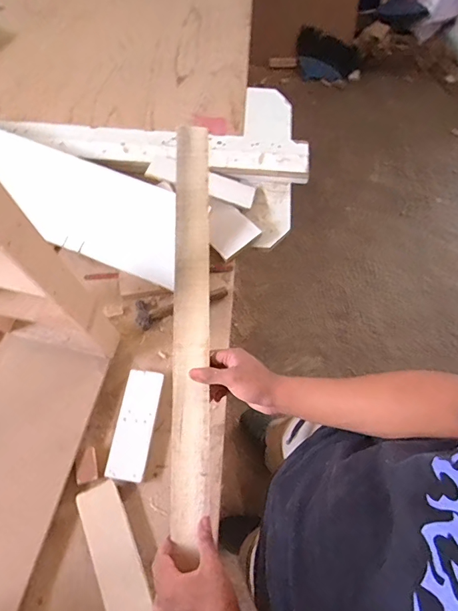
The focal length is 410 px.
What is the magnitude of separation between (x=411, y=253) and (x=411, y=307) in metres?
0.256

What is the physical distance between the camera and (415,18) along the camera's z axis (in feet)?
6.785

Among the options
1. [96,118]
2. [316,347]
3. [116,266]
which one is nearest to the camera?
[116,266]

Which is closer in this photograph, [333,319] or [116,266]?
[116,266]

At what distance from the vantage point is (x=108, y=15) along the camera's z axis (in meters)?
1.214

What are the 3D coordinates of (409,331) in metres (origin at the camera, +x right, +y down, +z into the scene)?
(0.694, 0.099, 1.598)

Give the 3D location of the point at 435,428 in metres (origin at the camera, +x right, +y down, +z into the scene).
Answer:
(0.239, 0.143, 0.478)

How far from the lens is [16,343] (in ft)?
2.537

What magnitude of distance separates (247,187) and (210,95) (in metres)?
0.320

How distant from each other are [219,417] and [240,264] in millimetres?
1003

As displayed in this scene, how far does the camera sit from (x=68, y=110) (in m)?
1.031

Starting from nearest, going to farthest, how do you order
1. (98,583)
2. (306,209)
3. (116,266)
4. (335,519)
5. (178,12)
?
(335,519), (98,583), (116,266), (178,12), (306,209)

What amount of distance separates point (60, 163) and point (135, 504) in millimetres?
689

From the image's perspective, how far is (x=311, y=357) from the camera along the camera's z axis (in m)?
1.545

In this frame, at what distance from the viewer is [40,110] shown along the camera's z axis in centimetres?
103.3

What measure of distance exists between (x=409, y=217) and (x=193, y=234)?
1451 mm

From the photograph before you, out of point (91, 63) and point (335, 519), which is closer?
point (335, 519)

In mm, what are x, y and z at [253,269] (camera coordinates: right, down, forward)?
(101, -144, 1673)

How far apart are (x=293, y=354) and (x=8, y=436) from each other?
104.7 cm

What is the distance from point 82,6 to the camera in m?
1.227

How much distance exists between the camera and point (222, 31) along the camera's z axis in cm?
119.5

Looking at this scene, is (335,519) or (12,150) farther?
(12,150)

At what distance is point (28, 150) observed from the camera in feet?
2.894
